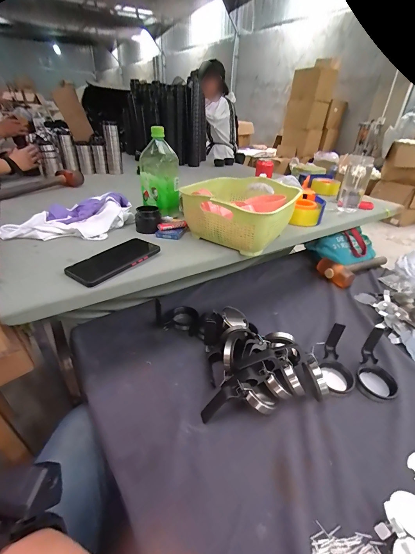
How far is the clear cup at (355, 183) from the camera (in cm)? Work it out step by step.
Endpoints: (363, 155), (347, 212)
Real size ≈ 19.1 cm
Size in pixels = √((363 - 347)² + (212 - 155)²) = 59 px
Focal length ≈ 260 px
Distance = focal length · real size / size in pixels = 260 · 19.1 / 59 = 84.2 cm
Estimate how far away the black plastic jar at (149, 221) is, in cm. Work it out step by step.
Endpoints: (148, 205), (148, 234)
Real size ≈ 7.1 cm
Size in pixels = 234 - 205 = 29 px
Distance = focal length · real size / size in pixels = 260 · 7.1 / 29 = 63.7 cm
